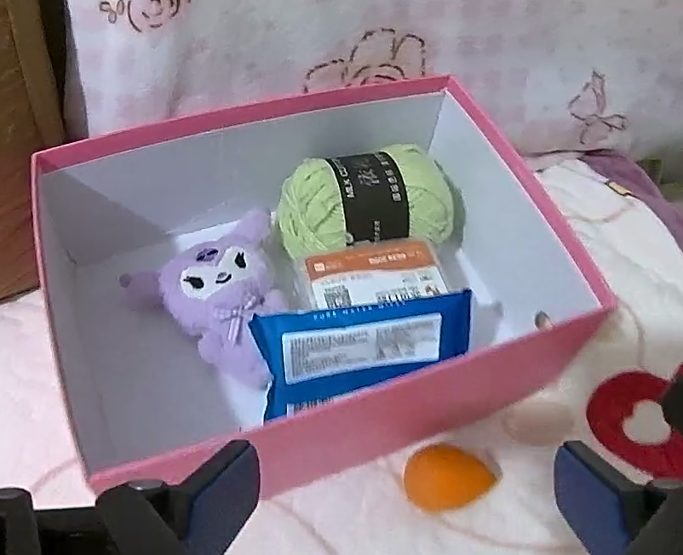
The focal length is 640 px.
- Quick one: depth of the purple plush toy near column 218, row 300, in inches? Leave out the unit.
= 15.1
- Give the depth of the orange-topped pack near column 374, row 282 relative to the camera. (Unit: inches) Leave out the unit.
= 15.0
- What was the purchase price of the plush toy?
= The price of the plush toy cannot be determined from the photo.
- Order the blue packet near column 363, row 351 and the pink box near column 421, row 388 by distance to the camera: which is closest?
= pink box
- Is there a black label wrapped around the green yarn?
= Yes, there is.
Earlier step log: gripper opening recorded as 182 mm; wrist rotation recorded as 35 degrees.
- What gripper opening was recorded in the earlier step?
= 182 mm.
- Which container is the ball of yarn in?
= The ball of yarn is in the open pink box.
